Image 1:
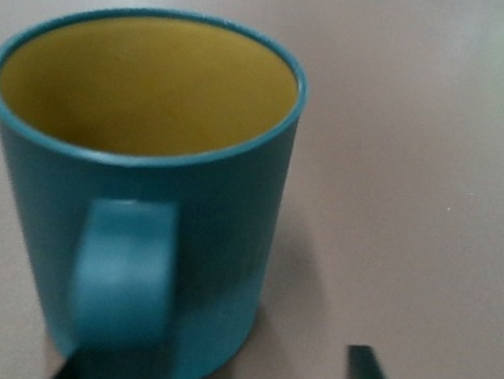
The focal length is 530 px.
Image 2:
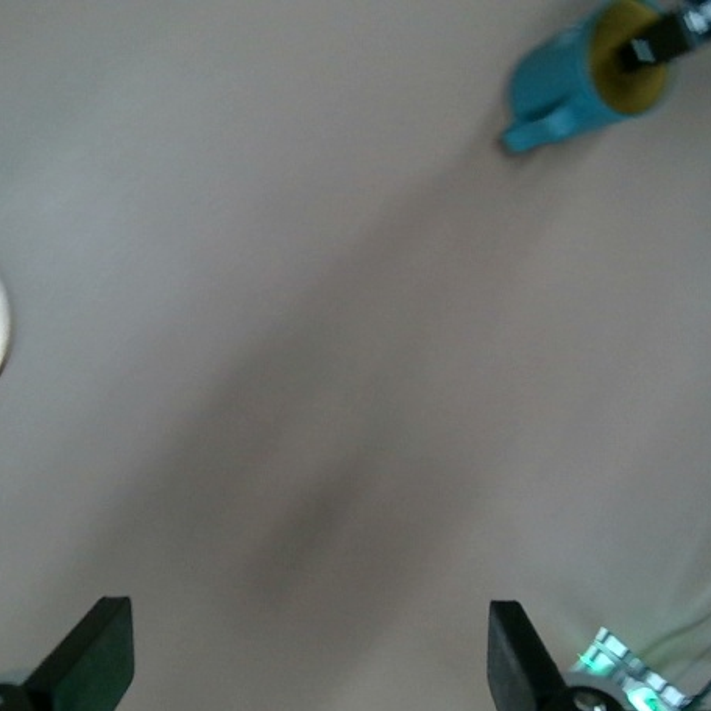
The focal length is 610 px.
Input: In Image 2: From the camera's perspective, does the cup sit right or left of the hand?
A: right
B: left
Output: A
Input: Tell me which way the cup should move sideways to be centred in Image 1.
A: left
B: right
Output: B
